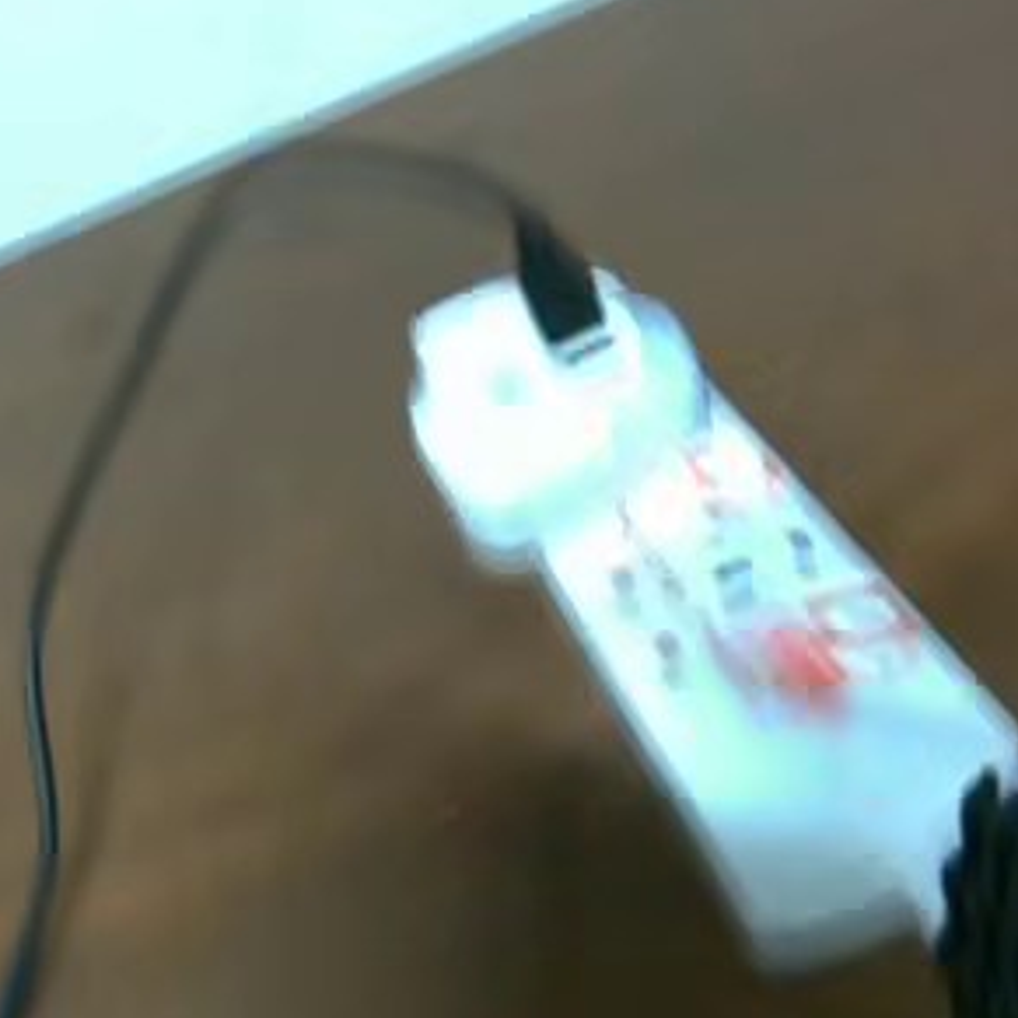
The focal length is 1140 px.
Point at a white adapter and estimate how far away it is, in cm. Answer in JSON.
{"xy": [816, 722], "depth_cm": 23.1}
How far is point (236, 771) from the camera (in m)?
0.297
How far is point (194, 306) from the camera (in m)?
0.456
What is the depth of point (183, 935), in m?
0.269
